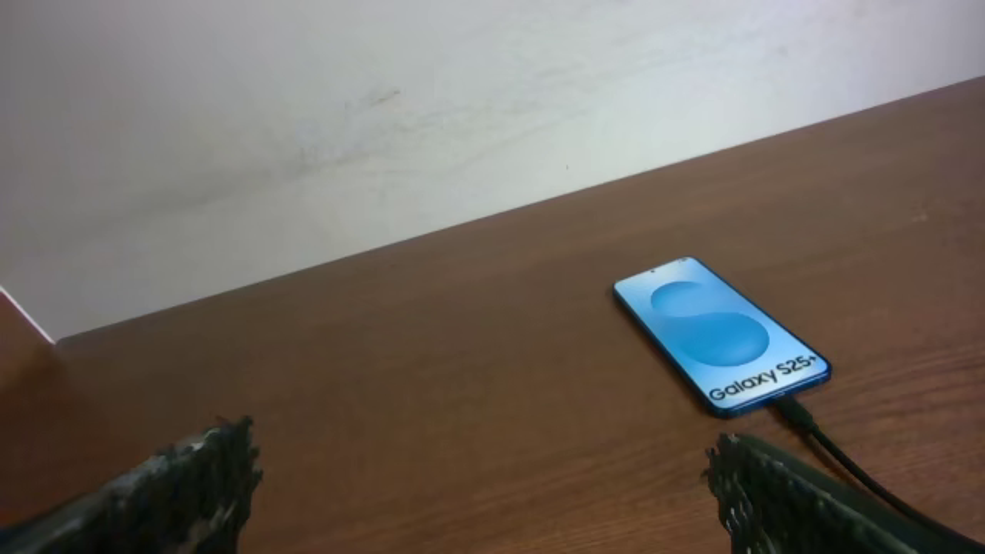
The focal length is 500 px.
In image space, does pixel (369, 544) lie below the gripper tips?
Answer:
yes
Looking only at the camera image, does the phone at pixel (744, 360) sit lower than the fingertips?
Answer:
no
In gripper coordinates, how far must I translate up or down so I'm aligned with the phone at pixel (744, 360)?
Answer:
down: 11 centimeters
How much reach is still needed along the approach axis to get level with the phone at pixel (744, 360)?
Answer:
around 19 centimeters
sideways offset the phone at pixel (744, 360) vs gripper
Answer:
right: 16 centimeters
